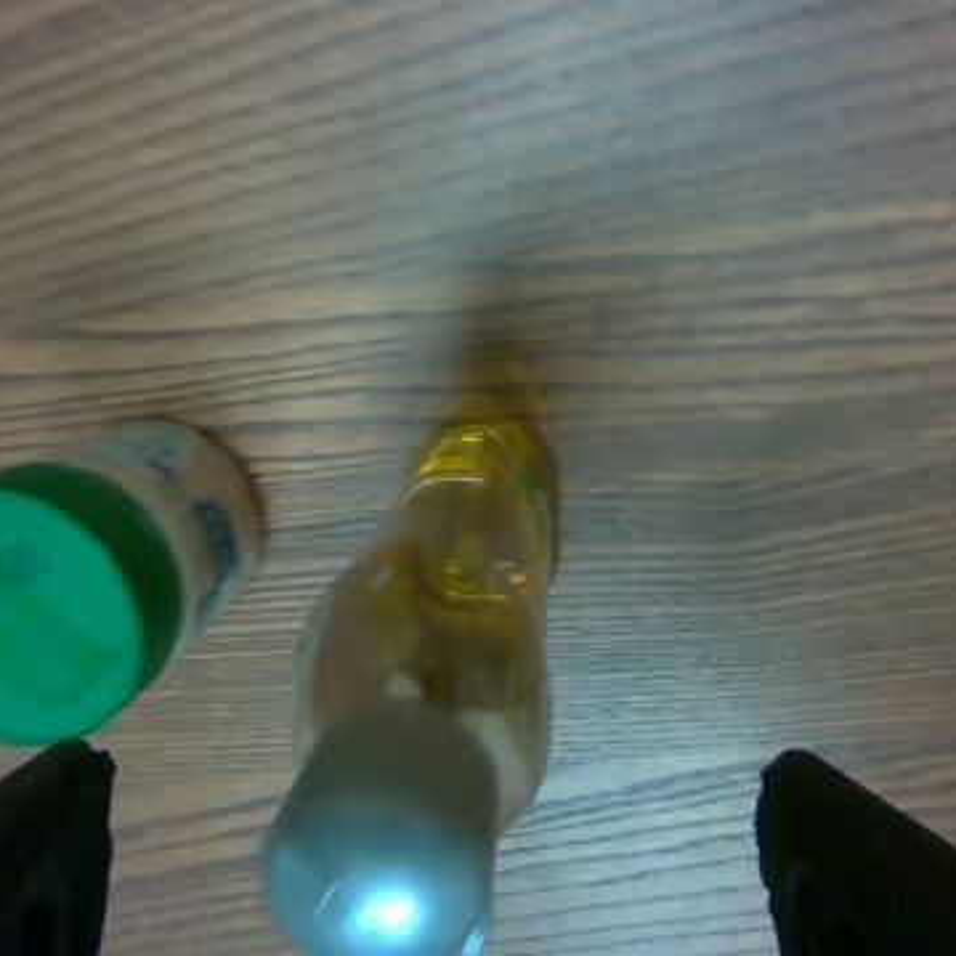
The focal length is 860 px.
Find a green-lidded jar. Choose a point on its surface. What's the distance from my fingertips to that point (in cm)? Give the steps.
Where the fingertips would meet: pixel (452, 790), depth ≈ 9.5 cm
Green-lidded jar: pixel (75, 561), depth ≈ 19.7 cm
Forward = object depth - fingertip depth = 19.7 - 9.5 = 10.2 cm
Right of the fingertips ≈ -8.7 cm
Down from the fingertips ≈ -1.5 cm
Distance = sqrt(forward^2 + right^2 + down^2) = sqrt(10.2^2 + (-8.7)^2 + (-1.5)^2) = 13.5 cm
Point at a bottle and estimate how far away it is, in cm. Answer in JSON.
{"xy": [423, 689], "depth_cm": 13.4}
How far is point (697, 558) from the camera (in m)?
0.262
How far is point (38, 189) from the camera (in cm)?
25.8
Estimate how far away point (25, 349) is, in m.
0.272
